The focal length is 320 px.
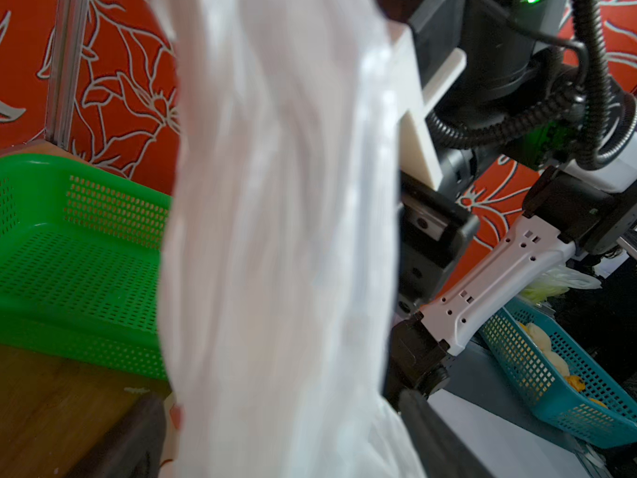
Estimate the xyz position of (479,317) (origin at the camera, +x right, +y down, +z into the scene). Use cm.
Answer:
(20.7, 9.5, 44.5)

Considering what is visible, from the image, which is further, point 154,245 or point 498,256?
point 154,245

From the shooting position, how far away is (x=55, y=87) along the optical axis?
57.5 centimetres

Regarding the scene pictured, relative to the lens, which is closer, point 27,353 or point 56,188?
point 27,353

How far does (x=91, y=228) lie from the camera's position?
454 mm

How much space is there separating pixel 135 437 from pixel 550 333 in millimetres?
1085

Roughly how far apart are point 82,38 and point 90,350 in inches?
23.29

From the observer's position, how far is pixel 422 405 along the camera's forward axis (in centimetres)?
9.0

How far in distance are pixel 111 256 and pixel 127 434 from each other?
0.468m

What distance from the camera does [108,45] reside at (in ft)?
1.873

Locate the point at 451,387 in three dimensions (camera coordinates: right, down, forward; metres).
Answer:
(0.250, 0.264, 0.649)

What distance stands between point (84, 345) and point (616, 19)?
89.9 cm

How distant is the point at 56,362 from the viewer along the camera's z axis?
1.022 feet

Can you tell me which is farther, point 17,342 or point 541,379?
point 541,379

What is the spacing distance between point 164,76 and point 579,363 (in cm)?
113.9

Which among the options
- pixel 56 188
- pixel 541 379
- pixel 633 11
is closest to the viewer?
pixel 56 188

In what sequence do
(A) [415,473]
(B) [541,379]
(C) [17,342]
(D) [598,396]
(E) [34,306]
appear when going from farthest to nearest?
(D) [598,396], (B) [541,379], (C) [17,342], (E) [34,306], (A) [415,473]

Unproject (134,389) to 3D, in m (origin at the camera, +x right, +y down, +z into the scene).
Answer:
(-0.207, 0.157, 0.336)

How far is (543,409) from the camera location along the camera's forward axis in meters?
0.692

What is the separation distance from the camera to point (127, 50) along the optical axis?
1.889ft

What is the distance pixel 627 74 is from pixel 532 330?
57.9 centimetres

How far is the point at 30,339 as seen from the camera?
0.949 feet

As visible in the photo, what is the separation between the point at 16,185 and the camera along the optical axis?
368 mm
